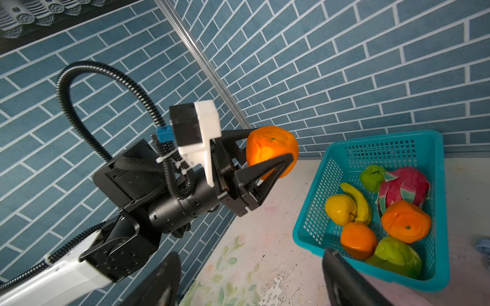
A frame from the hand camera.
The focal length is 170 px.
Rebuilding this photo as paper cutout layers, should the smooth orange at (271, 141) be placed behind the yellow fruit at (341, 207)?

no

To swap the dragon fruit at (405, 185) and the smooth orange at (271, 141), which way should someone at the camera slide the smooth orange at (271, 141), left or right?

right

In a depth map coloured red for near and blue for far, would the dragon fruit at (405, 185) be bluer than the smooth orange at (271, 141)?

yes

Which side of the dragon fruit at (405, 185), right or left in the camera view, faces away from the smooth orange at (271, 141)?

right

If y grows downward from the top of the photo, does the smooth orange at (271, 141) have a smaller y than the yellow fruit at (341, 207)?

yes

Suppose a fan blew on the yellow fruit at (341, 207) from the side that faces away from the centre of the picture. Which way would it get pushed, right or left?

left

